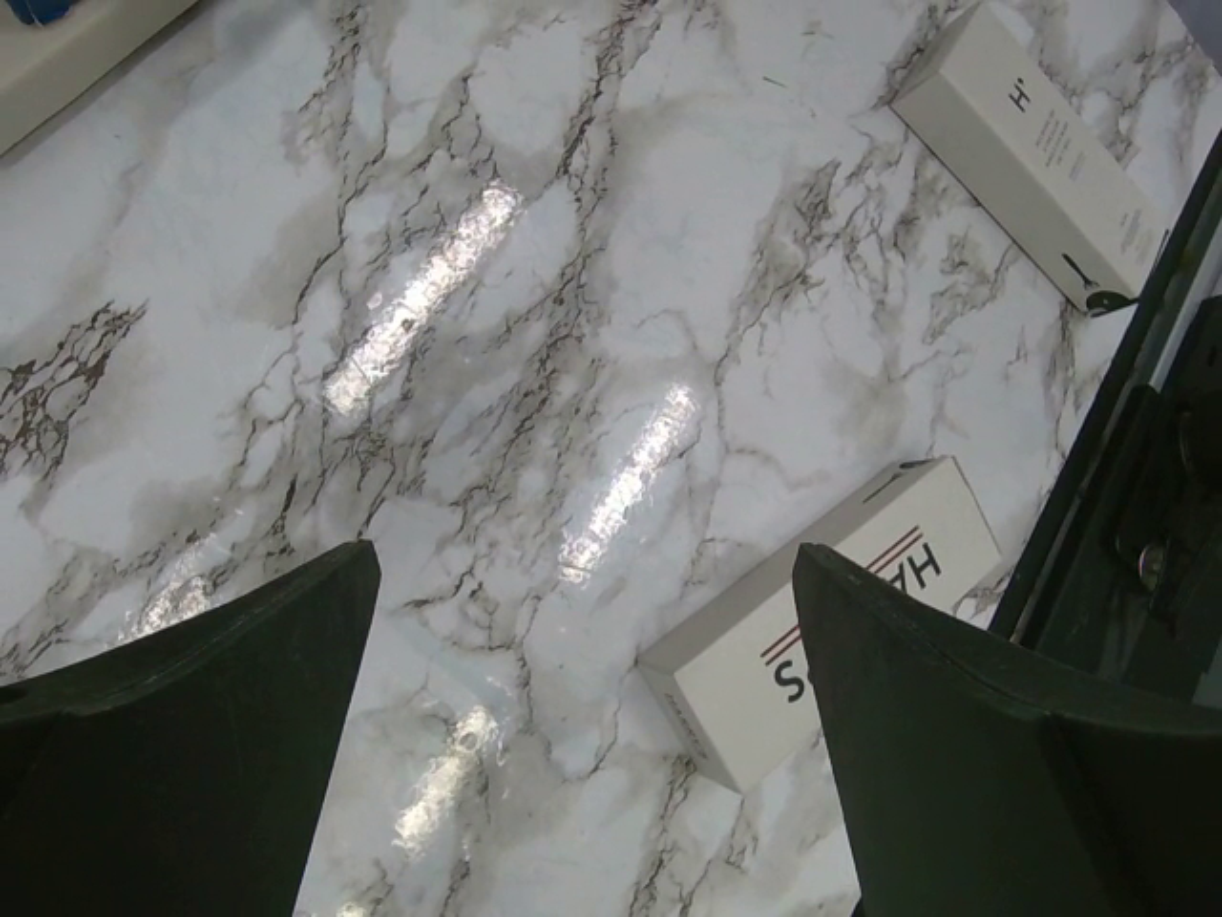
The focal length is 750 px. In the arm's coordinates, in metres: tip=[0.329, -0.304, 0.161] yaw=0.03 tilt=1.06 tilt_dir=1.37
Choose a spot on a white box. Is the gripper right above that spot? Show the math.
White box: pixel (978, 100)
Going straight down, the gripper lands at: (455, 567)
Error right in the picture ≈ 0.237 m
Error up in the picture ≈ 0.223 m
Picture right, in the arm's axes = (cos(yaw), sin(yaw)) = (cos(0.03), sin(0.03)) = (1.000, 0.030)
Picture up, in the arm's axes = (-sin(yaw), cos(yaw)) = (-0.030, 1.000)
Move = error right × picture right + error up × picture up = 0.237 × (1.000, 0.030) + 0.223 × (-0.030, 1.000) = (0.230, 0.230) m
Goal = tip + move = (0.329, -0.304) + (0.230, 0.230) = (0.559, -0.074) m
Distance to move = √(0.230² + 0.230²) = 0.325 m
Lined up (within 0.02 m)? 0.325 ≥ 0.02, so no
